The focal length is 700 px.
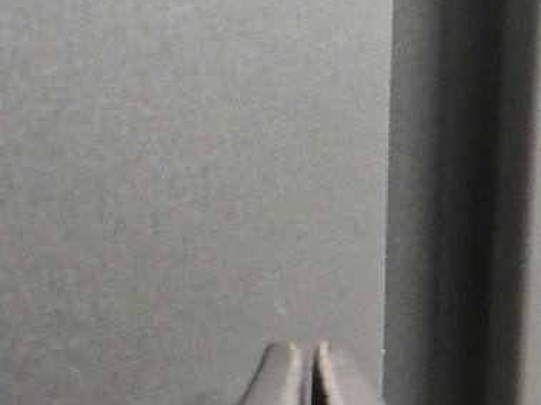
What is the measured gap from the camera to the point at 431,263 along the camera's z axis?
0.638 ft

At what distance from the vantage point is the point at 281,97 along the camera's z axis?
0.135 meters

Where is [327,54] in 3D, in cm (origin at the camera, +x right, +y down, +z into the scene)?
(1.1, -2.9, 14.0)

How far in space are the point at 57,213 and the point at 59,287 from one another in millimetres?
12

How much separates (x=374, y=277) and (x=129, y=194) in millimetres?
64

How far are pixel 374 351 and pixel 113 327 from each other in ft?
0.221

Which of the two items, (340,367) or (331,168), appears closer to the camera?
(340,367)

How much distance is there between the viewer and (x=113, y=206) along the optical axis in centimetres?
11.7

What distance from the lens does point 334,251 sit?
14.8 cm

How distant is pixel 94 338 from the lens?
0.118 meters

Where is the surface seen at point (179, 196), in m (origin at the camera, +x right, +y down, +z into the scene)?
(-0.016, -0.001, 0.124)

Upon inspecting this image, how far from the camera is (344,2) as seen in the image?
0.140 meters

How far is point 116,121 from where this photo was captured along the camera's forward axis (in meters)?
0.116

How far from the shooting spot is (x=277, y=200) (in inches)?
5.40

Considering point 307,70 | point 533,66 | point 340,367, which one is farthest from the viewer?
point 533,66

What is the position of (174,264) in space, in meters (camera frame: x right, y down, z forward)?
(-0.017, 0.011, 0.126)

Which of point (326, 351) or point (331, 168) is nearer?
point (326, 351)

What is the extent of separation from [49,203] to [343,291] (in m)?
0.068

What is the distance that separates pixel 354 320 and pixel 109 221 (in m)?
0.064

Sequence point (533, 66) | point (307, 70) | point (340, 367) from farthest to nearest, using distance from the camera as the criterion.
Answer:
point (533, 66), point (307, 70), point (340, 367)

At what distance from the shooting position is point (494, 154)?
19.5 cm

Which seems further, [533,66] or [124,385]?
[533,66]
